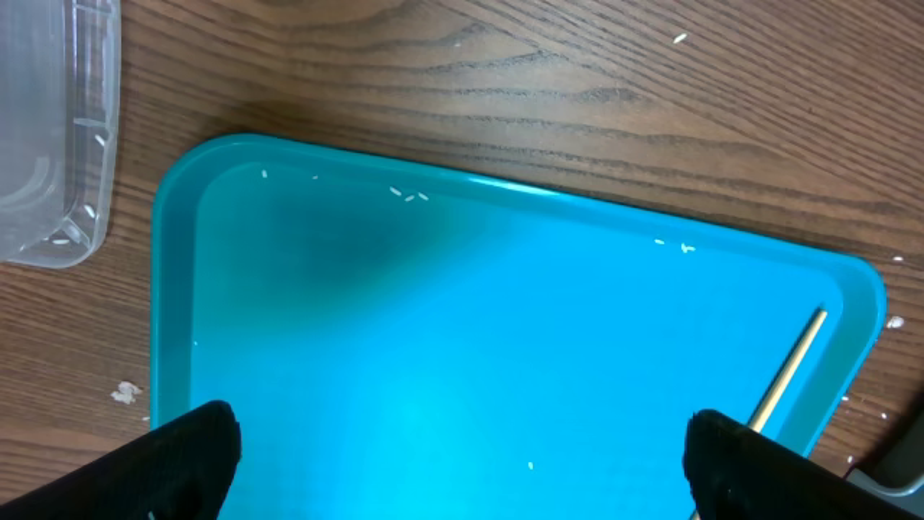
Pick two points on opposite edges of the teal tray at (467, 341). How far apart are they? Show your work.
Physical size ~ 41.7 cm
Opposite edges: (152, 325), (876, 335)
Size in the image = sqrt((876 - 152)**2 + (335 - 325)**2) = 724 px
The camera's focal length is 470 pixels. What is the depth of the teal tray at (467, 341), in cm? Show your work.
Depth = focal length * physical size / size in the image = 470 * 41.7 / 724 = 27.1 cm
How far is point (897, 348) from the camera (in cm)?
31.0
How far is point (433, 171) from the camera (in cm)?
23.2
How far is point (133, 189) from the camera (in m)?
0.23
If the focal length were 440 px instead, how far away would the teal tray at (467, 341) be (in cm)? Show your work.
Depth = focal length * physical size / size in the image = 440 * 41.7 / 724 = 25.3 cm
